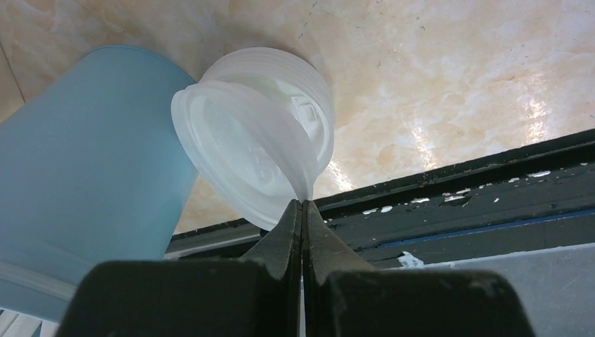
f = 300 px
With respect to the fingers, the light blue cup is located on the left.
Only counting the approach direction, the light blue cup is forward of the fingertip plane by 1.0cm.
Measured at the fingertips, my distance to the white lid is 5.0cm.
